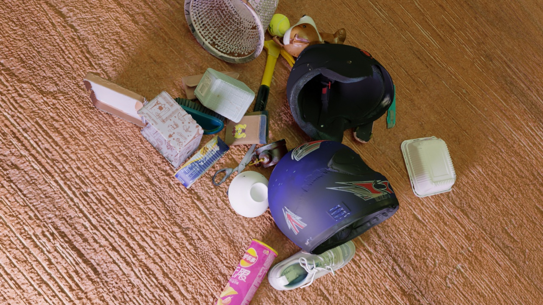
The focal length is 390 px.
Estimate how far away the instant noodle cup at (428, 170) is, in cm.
113.2
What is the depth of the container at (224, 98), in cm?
96.0
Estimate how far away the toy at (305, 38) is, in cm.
108.1
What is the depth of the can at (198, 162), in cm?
95.5
